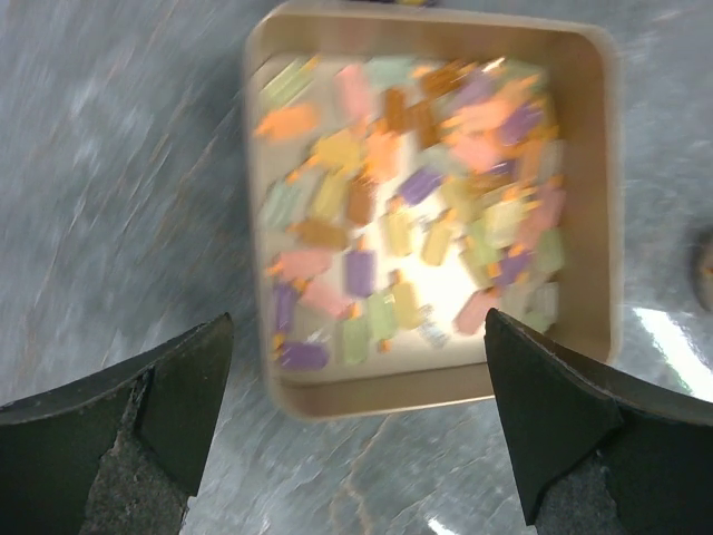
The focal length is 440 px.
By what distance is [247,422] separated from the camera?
246mm

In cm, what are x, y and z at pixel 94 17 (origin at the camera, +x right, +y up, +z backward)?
(-13.5, 12.6, -21.6)

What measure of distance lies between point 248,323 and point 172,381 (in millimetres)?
141

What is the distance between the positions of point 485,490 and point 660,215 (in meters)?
0.23

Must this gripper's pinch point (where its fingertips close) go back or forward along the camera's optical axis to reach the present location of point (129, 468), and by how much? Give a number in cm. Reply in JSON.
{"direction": "back", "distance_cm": 6.5}

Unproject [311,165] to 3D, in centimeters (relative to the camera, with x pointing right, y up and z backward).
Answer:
(-2.9, 5.7, -24.2)

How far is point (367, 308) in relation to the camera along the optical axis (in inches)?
10.02

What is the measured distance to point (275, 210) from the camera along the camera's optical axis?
0.781ft

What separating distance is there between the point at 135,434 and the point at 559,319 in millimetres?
258

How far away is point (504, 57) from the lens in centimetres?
25.3

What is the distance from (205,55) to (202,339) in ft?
0.58

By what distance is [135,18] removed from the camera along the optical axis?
221 millimetres

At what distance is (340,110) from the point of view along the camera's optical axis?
24.5cm

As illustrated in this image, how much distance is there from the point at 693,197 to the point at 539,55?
0.17m

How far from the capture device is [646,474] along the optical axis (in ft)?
0.21

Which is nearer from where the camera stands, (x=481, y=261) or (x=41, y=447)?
(x=41, y=447)

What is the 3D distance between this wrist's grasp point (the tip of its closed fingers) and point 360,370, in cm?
11.4

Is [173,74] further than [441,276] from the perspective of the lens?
No

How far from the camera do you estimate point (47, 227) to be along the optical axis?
0.711ft

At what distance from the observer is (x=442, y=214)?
262mm

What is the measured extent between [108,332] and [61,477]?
0.599 ft

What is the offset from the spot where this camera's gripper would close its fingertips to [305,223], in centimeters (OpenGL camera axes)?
(-3.0, 4.4, -9.3)

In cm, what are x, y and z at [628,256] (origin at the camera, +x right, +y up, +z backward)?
(18.5, 0.8, -30.2)

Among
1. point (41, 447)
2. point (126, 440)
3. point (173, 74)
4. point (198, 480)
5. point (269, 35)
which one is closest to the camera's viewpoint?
point (41, 447)

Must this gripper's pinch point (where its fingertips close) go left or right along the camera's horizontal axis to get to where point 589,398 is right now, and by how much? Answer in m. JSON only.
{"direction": "right", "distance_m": 0.044}

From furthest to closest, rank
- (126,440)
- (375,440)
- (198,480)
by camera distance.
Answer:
(375,440)
(198,480)
(126,440)

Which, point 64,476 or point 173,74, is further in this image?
point 173,74
